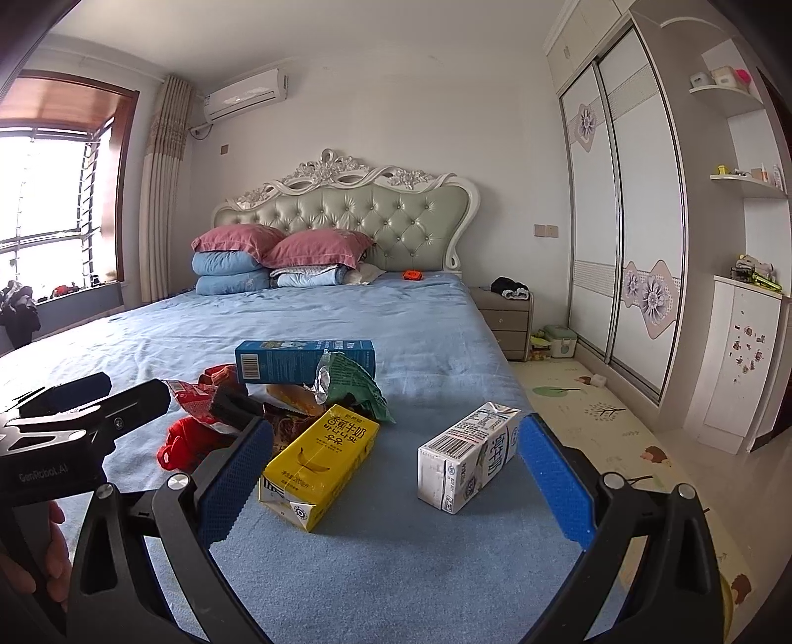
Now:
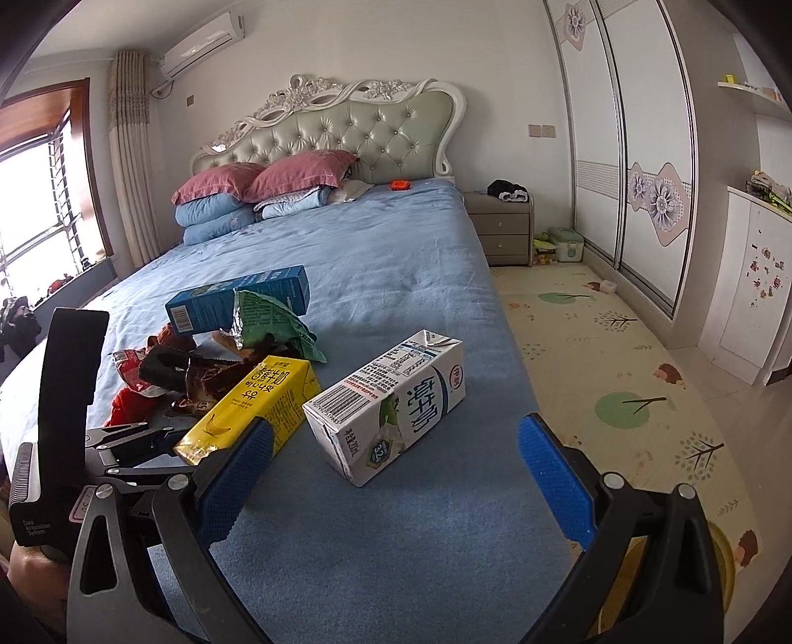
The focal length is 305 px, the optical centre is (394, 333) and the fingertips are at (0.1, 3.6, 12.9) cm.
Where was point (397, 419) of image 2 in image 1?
[483, 462]
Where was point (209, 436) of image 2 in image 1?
[308, 470]
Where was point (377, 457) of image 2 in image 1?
[468, 491]
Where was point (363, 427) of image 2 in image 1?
[469, 464]
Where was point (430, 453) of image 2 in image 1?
[497, 490]
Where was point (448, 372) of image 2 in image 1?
[511, 432]
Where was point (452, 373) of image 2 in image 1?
[513, 433]
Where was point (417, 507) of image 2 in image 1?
[500, 525]
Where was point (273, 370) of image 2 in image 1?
[350, 424]
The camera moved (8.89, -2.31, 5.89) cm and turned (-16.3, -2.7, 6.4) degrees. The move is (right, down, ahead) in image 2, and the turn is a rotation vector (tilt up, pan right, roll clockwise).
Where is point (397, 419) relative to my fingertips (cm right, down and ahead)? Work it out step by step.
Match in image 1: (483, 462)
Lens distortion: too large to triangulate
Estimated depth ≈ 17.8 cm
Right of the camera ≈ 0.2 cm
Down from the camera ≈ 5.2 cm
Offset = (right, down, depth) - fingertips = (0.2, 5.2, 17.8) - (0.1, 3.6, 12.9) = (0.1, 1.6, 4.9) cm
Between the fingers? no
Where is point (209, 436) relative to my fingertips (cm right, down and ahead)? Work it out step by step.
Match in image 1: (308, 470)
Lens distortion: too large to triangulate
Estimated depth ≈ 16.9 cm
Right of the camera ≈ -12.5 cm
Down from the camera ≈ 6.9 cm
Offset = (right, down, depth) - fingertips = (-12.5, 6.9, 16.9) - (0.1, 3.6, 12.9) = (-12.6, 3.3, 4.0) cm
Between the fingers? no
